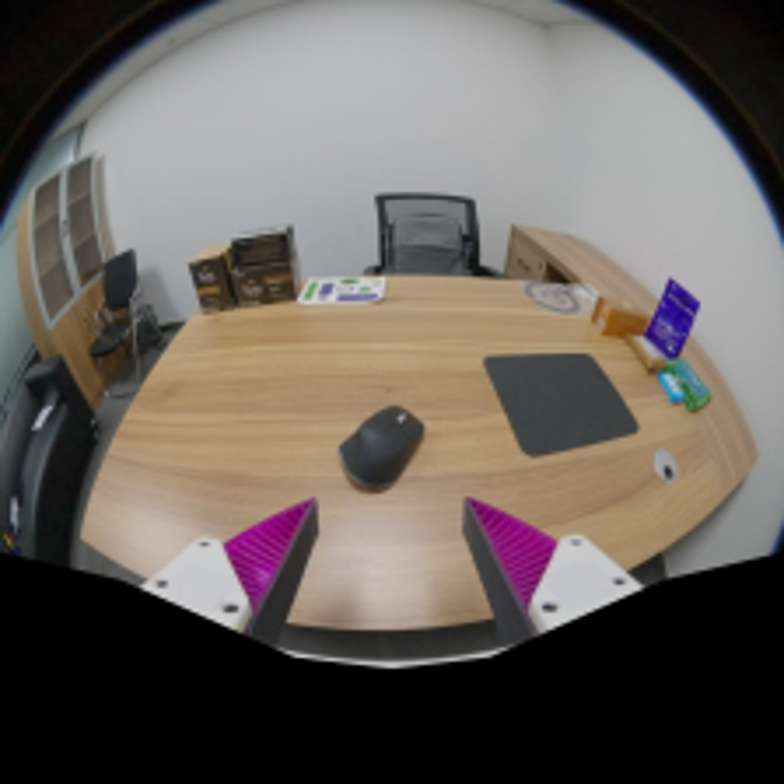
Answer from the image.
the black mouse real width - 6.8 cm
sensor-to-black mouse distance - 33.1 cm
